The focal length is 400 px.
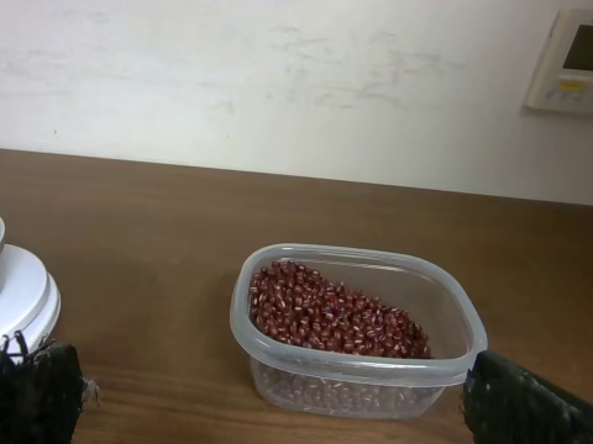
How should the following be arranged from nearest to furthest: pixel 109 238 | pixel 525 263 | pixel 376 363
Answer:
pixel 376 363 < pixel 109 238 < pixel 525 263

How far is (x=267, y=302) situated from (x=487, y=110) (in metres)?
0.483

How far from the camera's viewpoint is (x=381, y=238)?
1.603ft

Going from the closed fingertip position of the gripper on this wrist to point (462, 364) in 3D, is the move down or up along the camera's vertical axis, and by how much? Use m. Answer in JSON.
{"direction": "down", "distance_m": 0.047}

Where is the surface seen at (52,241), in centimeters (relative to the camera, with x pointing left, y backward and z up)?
(25.6, -40.7, -2.0)

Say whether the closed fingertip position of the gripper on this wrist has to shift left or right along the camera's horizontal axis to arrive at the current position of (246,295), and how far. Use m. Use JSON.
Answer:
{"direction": "left", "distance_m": 0.028}

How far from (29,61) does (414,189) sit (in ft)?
1.954

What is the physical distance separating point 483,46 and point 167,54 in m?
0.430

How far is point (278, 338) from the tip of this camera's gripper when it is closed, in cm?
15.5

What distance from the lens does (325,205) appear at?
1.808 feet

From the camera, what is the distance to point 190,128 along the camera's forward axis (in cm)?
59.6

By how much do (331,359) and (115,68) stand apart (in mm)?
521

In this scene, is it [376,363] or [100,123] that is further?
[100,123]

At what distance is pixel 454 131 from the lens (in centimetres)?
60.1

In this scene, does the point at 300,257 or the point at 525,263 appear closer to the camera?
the point at 300,257

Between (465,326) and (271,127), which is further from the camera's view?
(271,127)

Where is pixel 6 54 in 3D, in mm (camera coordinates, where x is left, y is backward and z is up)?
(407, -540, 235)

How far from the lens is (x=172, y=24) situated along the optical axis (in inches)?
20.75

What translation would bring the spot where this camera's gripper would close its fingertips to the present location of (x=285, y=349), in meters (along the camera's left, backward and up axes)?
(0.002, -0.129, -0.037)

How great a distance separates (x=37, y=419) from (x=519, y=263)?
0.505 metres

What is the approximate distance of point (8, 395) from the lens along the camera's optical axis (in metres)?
0.067

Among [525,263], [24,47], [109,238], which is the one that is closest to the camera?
[109,238]

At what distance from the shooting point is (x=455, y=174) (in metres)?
0.635

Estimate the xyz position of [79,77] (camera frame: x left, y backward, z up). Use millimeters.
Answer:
(311, -557, 208)

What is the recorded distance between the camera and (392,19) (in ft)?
1.733

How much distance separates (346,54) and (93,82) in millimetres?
362

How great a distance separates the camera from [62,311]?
325 mm
